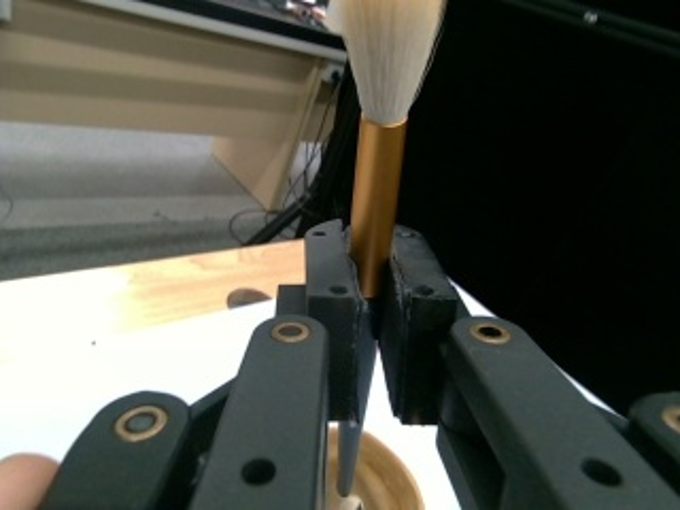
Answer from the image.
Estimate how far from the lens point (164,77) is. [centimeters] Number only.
140.1
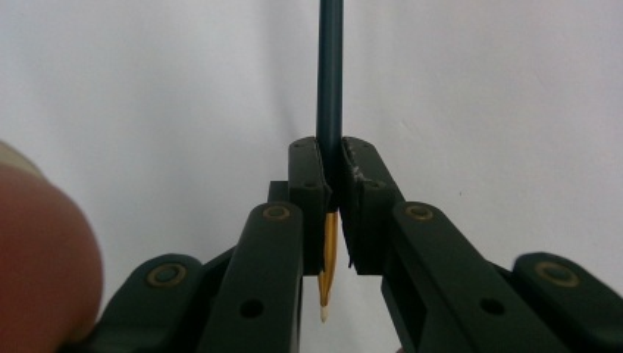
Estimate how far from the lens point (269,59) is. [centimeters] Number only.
13.8
